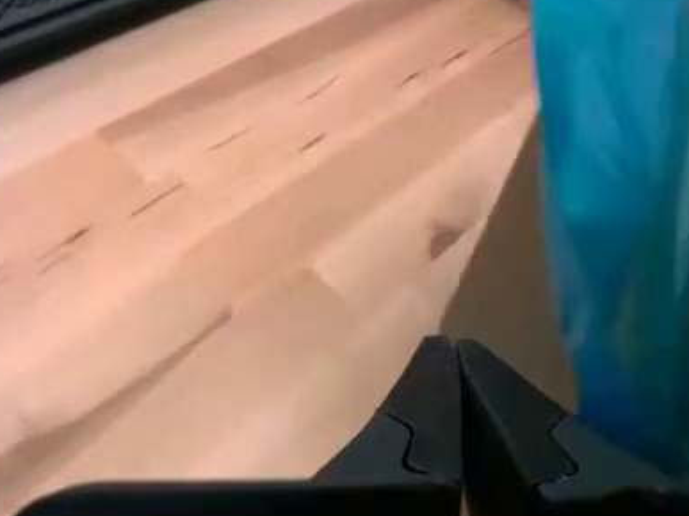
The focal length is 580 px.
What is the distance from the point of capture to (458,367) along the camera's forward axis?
0.295 feet

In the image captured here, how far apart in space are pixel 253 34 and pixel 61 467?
27.5 cm

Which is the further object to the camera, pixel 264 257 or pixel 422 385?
pixel 264 257

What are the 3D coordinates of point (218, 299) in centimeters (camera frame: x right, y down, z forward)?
(-6.2, 2.1, 29.7)

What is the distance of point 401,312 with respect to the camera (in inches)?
12.15

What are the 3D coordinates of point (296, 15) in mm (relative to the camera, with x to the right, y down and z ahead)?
(-31, -165, 401)

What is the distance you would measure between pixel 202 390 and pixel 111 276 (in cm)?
7.3

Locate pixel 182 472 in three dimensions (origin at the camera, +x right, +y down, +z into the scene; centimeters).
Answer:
(-7.0, 9.4, 25.8)

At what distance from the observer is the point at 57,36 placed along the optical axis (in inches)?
13.37

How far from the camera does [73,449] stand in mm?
256

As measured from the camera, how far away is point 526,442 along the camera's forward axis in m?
0.07

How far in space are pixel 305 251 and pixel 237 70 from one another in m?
0.13

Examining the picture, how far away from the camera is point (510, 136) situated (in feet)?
1.25

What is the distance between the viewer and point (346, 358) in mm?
292

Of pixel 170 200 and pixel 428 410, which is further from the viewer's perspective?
pixel 170 200

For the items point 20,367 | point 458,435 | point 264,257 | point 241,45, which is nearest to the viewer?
point 458,435

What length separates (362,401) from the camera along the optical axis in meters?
0.28

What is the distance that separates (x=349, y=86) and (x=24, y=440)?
0.26 m

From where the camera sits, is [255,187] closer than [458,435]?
No

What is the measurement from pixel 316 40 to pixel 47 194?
19.2cm

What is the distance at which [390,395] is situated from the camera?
0.08 m

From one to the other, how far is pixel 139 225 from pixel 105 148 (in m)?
0.05

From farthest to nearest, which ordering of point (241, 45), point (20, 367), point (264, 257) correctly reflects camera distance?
point (241, 45), point (264, 257), point (20, 367)
